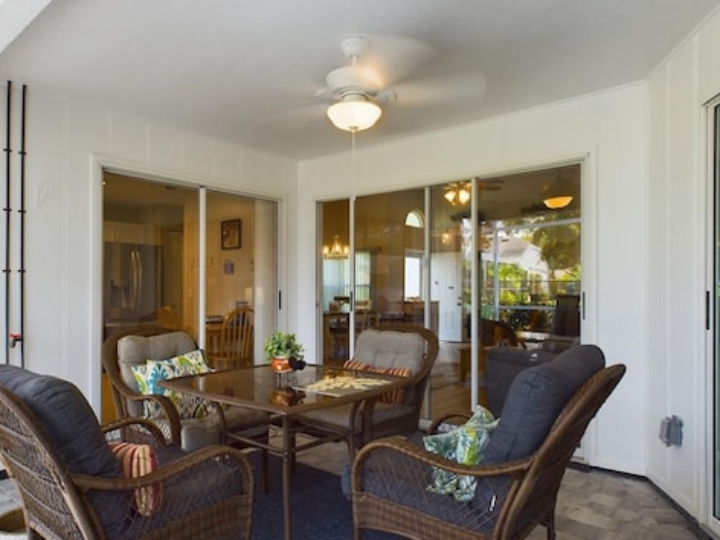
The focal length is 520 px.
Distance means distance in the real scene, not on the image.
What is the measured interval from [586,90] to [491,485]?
2982 millimetres

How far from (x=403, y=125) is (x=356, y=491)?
3.14 meters

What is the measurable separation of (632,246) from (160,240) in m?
3.65

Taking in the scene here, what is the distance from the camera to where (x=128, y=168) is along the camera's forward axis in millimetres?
3965

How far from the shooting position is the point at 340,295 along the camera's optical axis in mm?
5447

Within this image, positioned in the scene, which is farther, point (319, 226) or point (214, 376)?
point (319, 226)

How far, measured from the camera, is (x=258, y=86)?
3.43 m

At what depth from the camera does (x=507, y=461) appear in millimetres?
1856

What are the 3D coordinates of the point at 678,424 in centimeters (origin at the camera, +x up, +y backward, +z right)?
(-88, -317, 181)

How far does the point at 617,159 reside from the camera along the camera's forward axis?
12.4ft

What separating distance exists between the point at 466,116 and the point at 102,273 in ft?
10.3

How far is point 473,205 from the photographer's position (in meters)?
4.43

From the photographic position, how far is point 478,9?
8.40ft

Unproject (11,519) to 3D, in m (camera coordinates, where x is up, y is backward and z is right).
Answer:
(-1.17, -2.32, -1.64)

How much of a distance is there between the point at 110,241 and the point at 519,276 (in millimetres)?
3287

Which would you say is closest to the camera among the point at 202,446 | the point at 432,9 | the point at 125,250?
the point at 432,9

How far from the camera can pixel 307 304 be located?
5511 mm

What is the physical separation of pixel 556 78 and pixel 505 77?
35 cm

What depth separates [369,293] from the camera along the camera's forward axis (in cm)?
525

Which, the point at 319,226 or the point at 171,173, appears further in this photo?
the point at 319,226

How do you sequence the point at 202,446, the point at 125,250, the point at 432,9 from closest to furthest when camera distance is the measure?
1. the point at 432,9
2. the point at 202,446
3. the point at 125,250

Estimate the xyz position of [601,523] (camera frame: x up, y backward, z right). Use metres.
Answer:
(-1.36, -2.95, 1.29)

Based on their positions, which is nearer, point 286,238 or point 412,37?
point 412,37
